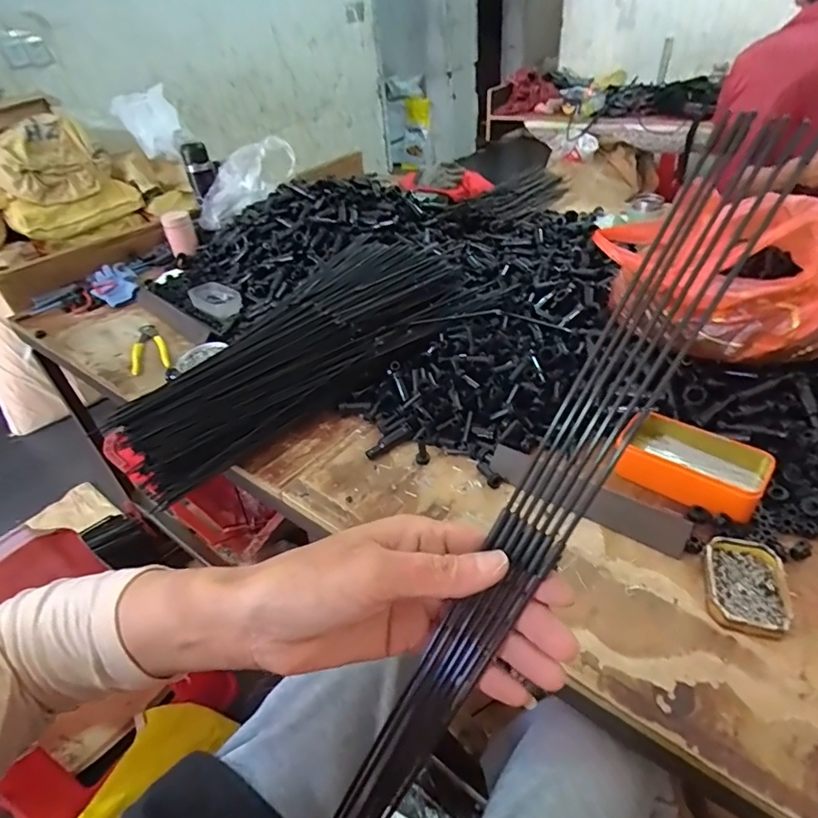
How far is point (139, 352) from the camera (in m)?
0.901
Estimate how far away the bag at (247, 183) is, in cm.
121.4
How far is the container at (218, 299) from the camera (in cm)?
102.0
